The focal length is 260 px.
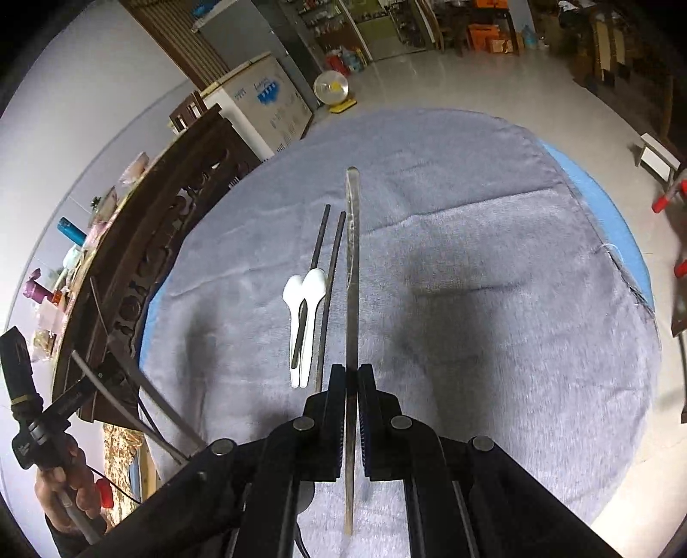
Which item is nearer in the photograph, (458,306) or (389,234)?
(458,306)

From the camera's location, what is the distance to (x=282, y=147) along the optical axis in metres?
1.62

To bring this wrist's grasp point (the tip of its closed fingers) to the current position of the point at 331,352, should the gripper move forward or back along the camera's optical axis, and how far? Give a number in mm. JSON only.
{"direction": "forward", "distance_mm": 137}

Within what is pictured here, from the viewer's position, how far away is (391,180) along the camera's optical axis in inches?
13.62

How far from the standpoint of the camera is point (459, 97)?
1.44m

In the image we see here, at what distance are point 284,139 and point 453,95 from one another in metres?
1.39

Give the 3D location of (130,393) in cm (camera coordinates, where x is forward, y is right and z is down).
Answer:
(40.9, -47.8, 20.0)

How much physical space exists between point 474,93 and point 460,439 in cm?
235.0

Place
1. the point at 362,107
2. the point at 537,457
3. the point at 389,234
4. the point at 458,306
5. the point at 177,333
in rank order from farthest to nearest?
the point at 362,107 → the point at 177,333 → the point at 389,234 → the point at 458,306 → the point at 537,457

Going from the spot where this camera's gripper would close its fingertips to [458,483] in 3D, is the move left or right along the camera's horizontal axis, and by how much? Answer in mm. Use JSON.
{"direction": "right", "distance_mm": 32}

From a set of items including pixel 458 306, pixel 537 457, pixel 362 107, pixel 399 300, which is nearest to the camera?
pixel 537 457

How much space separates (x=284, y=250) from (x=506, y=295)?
0.966ft

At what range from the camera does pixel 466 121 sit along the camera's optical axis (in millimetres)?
349

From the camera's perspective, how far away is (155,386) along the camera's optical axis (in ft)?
1.23

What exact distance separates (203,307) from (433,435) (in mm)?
426

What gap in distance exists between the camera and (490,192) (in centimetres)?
26.9

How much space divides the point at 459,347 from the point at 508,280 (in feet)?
0.28

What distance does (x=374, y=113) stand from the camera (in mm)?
477

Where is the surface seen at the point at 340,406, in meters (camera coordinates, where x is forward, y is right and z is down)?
(0.087, -0.002, 0.036)

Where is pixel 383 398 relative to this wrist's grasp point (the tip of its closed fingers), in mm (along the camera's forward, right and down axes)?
(-33, 13, 0)

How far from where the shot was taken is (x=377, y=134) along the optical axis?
42.3 centimetres

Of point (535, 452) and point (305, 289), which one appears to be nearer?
point (535, 452)

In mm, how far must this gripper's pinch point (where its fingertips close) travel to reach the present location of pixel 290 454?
68

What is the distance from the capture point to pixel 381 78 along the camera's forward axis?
2163 mm

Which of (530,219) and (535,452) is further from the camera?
(530,219)

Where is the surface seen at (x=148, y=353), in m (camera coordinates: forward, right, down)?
(0.422, -0.409, 0.105)

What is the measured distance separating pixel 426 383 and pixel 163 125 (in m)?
2.19
